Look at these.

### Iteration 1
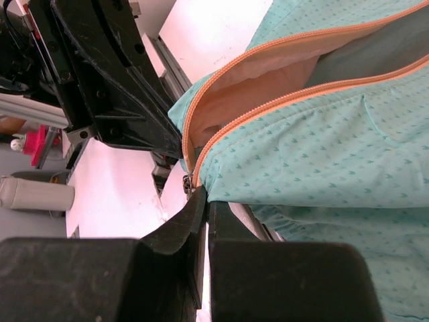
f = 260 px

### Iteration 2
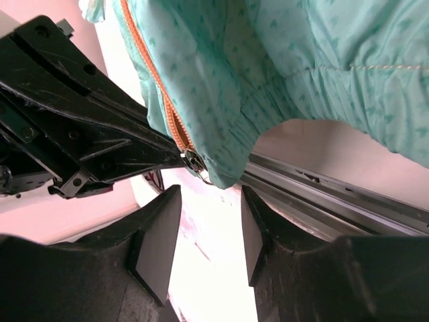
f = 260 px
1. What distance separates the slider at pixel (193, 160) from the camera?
Approximately 5 inches
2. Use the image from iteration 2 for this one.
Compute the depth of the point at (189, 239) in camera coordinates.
Approximately 16 inches
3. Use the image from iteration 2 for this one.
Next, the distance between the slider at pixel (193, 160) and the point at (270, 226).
Approximately 2 inches
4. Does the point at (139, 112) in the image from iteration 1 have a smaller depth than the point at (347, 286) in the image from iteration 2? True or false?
False
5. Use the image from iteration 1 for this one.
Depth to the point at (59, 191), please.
Approximately 31 inches
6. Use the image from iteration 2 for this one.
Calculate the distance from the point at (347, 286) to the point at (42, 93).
Approximately 7 inches
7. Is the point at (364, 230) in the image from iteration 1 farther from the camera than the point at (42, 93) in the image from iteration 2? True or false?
True
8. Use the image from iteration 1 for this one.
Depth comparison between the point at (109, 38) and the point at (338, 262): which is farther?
The point at (109, 38)
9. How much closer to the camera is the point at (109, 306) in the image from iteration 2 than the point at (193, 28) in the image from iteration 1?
17 inches
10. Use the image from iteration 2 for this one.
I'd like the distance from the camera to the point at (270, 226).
Approximately 3 inches
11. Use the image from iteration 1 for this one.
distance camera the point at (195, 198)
Approximately 5 inches
